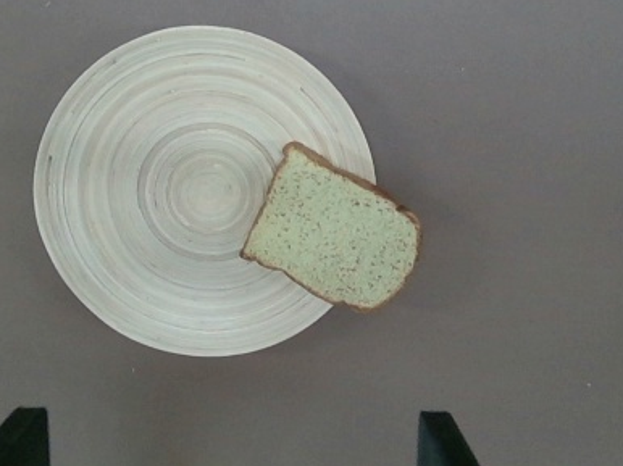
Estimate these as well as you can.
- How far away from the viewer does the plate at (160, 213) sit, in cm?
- 57.2 cm
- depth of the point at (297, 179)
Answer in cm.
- 54.0 cm
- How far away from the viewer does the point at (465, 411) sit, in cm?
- 66.2 cm
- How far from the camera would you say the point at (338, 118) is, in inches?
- 20.9 in
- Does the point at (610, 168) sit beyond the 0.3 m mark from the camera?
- Yes
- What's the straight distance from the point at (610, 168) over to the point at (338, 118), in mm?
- 261 mm
